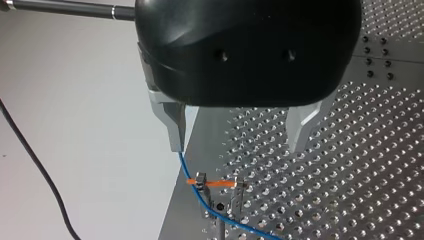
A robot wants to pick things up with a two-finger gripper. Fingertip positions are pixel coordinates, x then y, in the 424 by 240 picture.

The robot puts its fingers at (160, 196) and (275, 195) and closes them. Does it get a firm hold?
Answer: Yes

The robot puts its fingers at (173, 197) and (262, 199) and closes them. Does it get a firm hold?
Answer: Yes

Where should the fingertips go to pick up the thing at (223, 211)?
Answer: [[202, 223], [232, 178]]

